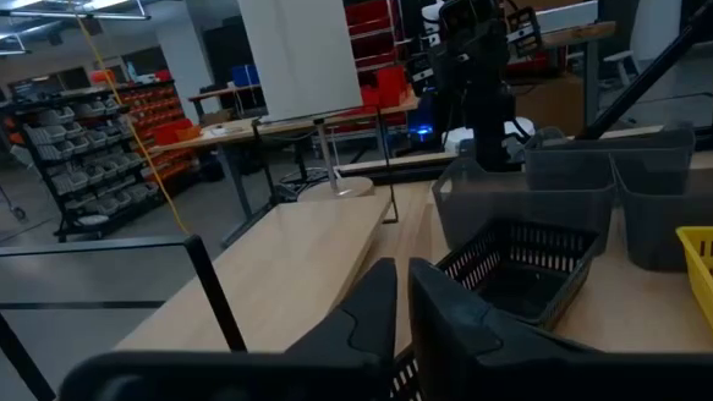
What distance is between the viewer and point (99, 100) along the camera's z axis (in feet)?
11.94

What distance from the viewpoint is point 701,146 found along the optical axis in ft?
2.05

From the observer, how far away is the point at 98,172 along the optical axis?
11.947ft

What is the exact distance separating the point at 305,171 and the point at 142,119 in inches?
66.76

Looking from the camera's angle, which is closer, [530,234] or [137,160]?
[530,234]

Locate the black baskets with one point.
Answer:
[516,261]

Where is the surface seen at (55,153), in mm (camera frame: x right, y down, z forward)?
(-2499, -389, 3374)

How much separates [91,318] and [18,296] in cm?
92.6

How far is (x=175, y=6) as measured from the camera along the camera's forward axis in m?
4.32

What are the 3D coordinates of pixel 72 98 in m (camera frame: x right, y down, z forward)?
(-2.432, -0.875, 3.489)

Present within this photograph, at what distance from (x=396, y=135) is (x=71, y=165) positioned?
2.84 m

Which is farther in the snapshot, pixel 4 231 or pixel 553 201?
pixel 4 231

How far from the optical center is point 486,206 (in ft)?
1.51

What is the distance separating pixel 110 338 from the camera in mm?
2010

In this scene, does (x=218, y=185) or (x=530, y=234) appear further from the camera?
(x=218, y=185)

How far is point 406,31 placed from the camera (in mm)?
3459

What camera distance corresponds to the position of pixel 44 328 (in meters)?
2.26

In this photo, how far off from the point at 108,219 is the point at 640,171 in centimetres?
400.9
